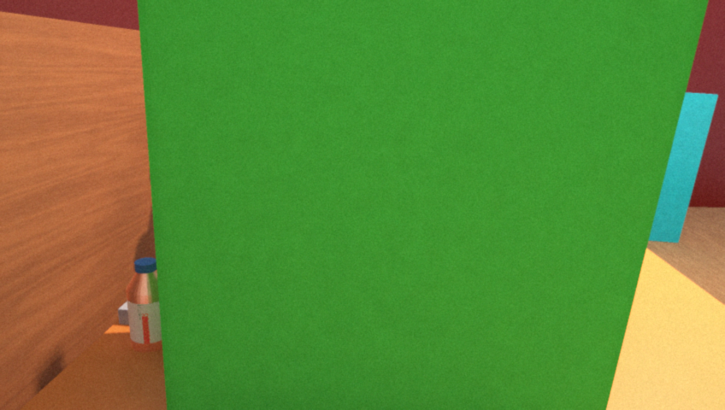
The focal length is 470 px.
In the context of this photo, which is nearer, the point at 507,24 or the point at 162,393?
the point at 507,24

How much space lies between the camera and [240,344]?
547mm

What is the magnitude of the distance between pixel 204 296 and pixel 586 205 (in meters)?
0.427

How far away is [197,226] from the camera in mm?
505

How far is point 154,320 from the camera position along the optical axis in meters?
0.701

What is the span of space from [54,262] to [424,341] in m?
0.714

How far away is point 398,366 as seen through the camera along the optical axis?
0.553 metres

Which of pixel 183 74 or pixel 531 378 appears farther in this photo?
pixel 531 378

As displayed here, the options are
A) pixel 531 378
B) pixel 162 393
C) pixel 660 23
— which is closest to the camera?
pixel 660 23

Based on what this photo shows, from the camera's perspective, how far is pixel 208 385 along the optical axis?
1.848 ft

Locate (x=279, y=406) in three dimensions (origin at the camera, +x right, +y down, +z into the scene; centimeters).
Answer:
(-10.0, 24.4, 57.1)

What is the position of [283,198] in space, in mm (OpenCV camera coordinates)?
(-83, -7, 495)

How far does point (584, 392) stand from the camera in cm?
56.0

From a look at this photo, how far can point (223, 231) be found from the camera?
50.7 centimetres

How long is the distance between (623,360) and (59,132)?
104.7cm

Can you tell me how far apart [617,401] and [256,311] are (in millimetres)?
522

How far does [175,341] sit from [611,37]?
0.562 meters

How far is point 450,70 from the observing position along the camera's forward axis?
0.457 metres

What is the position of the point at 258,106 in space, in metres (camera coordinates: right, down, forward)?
(-0.103, -0.098, 0.468)

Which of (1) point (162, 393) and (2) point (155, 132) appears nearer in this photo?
(2) point (155, 132)

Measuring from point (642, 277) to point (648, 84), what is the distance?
79.0 centimetres

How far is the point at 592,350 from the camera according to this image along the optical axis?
0.544 metres

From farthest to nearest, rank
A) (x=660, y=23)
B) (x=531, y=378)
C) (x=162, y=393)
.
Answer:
(x=162, y=393) → (x=531, y=378) → (x=660, y=23)
